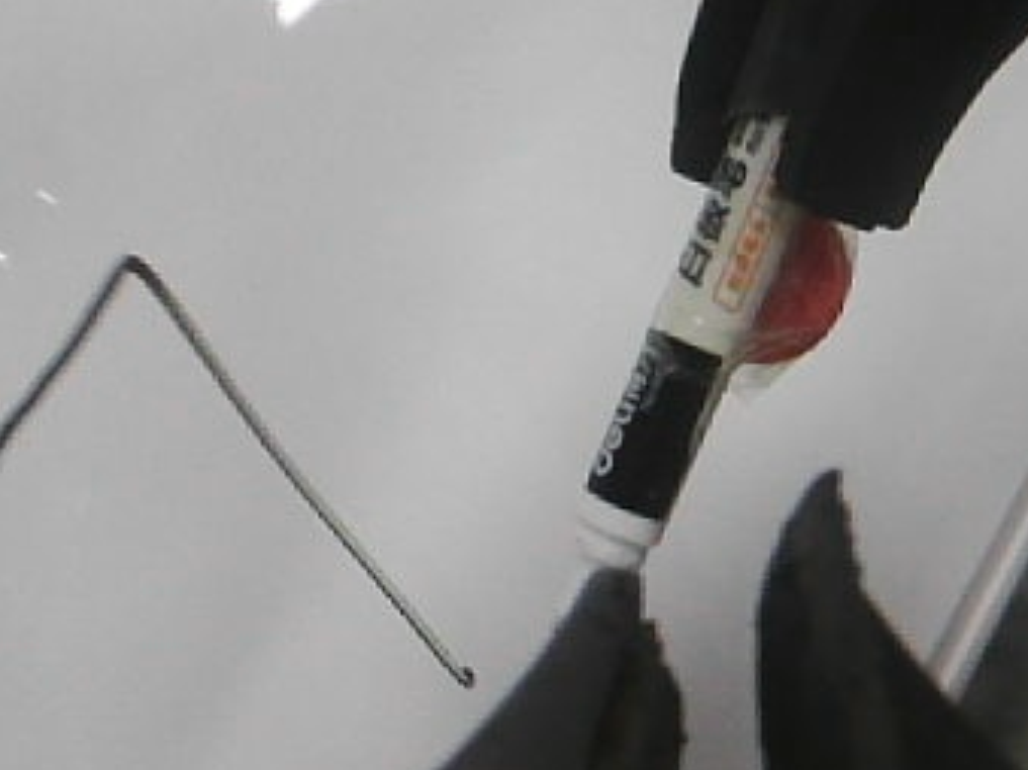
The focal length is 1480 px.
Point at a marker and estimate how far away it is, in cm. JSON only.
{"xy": [744, 225], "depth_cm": 22.9}
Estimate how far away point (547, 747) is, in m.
0.092
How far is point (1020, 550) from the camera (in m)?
0.539
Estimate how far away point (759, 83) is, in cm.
22.9
